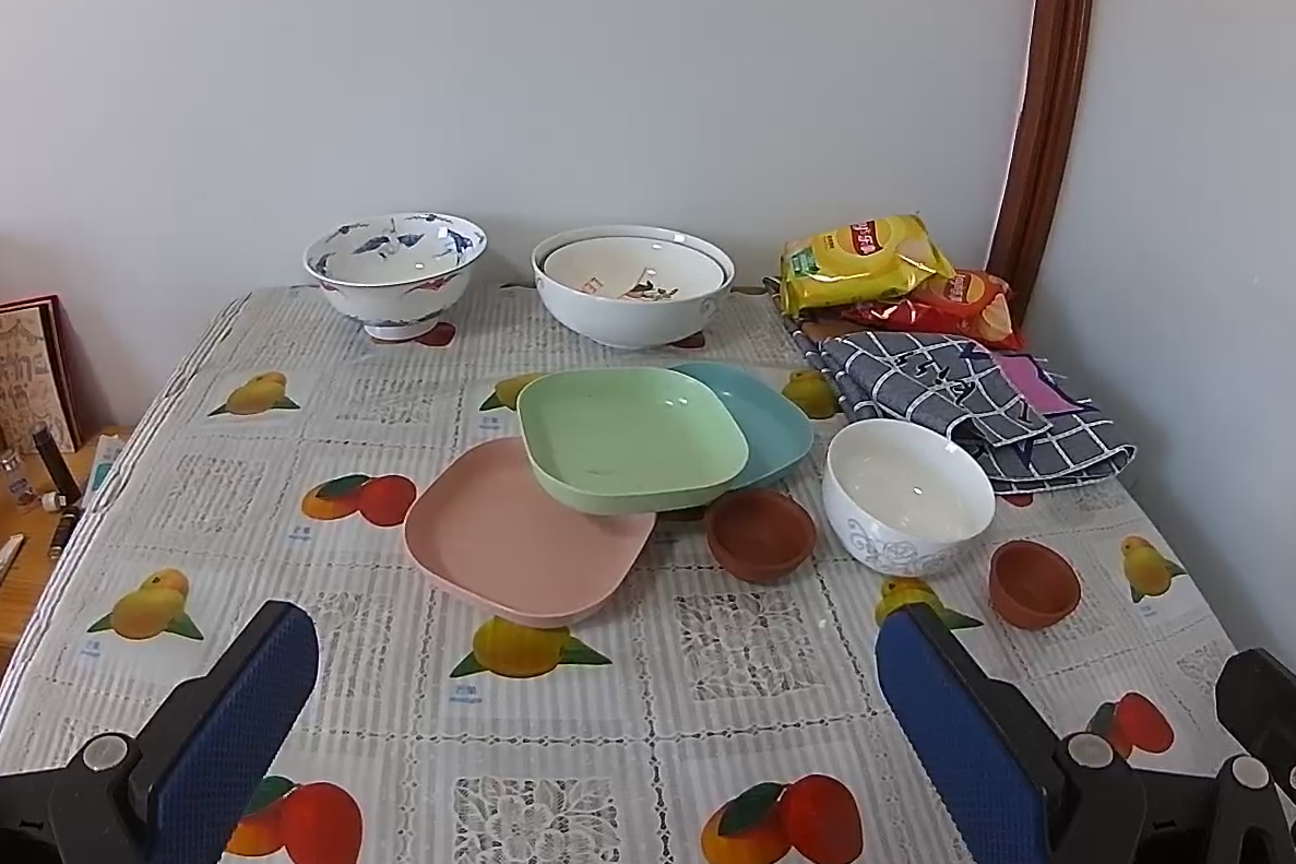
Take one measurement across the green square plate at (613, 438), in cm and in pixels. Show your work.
Real size ~ 14.3 cm
Edge pixels: (525, 445), (742, 434)
Size in pixels = sqrt((742 - 525)**2 + (445 - 434)**2) = 217 px
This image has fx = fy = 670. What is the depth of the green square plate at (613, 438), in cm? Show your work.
Distance = focal length * real size / size in pixels = 670 * 14.3 / 217 = 44.2 cm
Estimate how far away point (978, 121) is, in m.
0.692
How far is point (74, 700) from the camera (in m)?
0.285
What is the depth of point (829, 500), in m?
0.407
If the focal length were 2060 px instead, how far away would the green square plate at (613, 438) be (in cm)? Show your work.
Distance = focal length * real size / size in pixels = 2060 * 14.3 / 217 = 135.8 cm
